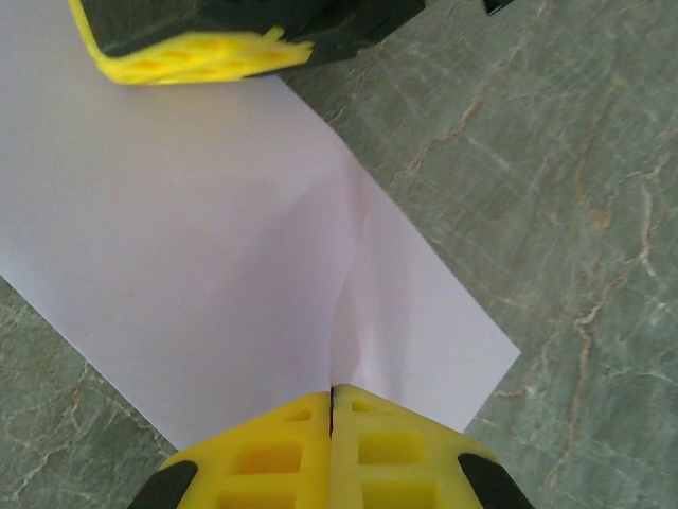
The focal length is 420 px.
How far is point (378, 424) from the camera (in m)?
0.07
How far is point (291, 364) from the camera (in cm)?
12.4
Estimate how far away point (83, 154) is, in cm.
11.6
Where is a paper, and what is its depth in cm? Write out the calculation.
Pixel: (196, 232)
Edges: (89, 360), (323, 123)
Span in the image = sqrt((323 - 89)^2 + (360 - 123)^2) = 333 px
True span: about 9.9 cm
Distance = focal length * true span / span in the image = 420 * 9.9 / 333 = 12.5 cm
